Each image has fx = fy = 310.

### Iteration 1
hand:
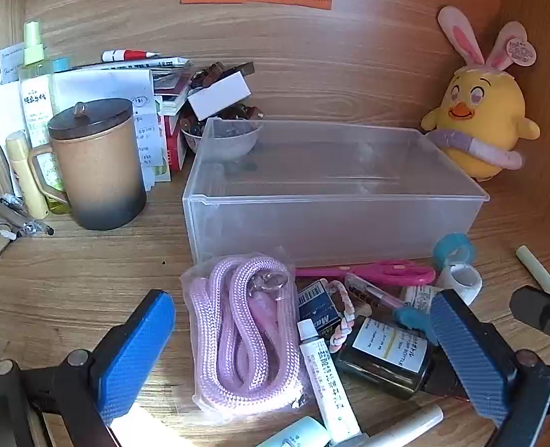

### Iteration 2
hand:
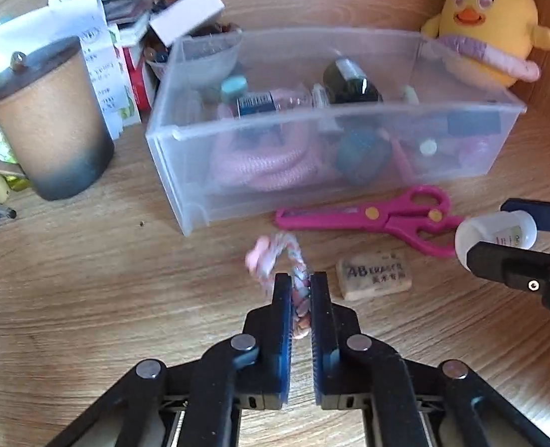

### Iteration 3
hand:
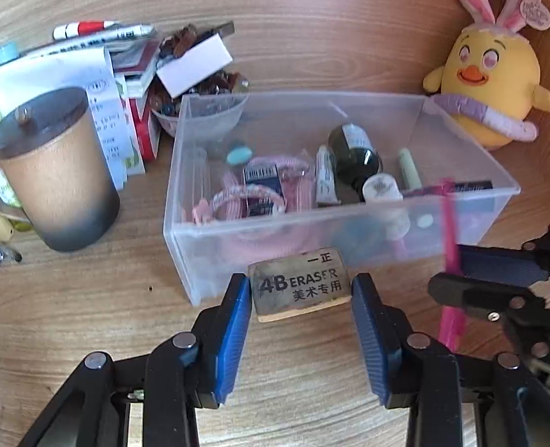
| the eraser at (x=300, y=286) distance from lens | 0.122 metres |
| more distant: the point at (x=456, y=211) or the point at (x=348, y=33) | the point at (x=348, y=33) |
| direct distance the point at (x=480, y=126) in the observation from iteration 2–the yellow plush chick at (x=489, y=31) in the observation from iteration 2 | 0.209 metres |
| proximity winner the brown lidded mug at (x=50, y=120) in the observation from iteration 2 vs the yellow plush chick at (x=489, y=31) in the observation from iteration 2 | the brown lidded mug |
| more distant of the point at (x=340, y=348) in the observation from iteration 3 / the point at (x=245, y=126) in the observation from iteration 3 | the point at (x=245, y=126) in the observation from iteration 3 |
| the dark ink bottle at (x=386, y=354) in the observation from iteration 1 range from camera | 0.153 metres |
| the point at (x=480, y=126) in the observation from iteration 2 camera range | 0.175 metres |
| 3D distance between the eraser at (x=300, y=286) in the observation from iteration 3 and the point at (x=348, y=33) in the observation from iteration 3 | 0.366 metres |
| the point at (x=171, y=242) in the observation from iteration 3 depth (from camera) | 0.153 metres |
